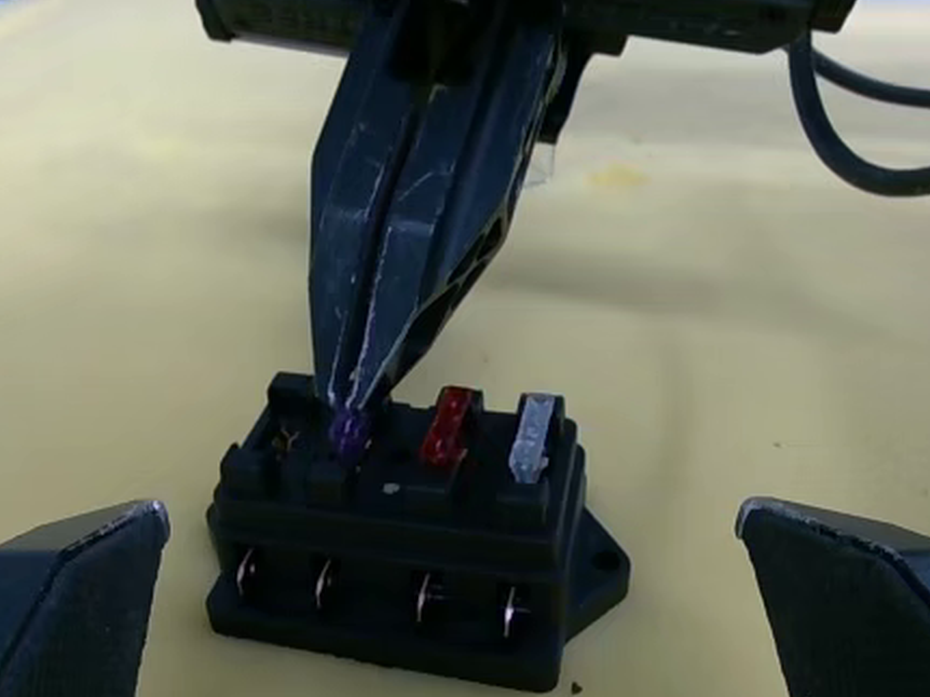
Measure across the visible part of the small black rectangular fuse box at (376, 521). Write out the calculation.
Physical size ≈ 7.6 cm
Edge pixels: (214, 498), (627, 557)
Apparent size = √((627 - 214)² + (557 - 498)²) = 417 px
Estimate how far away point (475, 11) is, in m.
0.142
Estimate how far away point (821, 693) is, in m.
0.086
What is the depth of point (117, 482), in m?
0.188
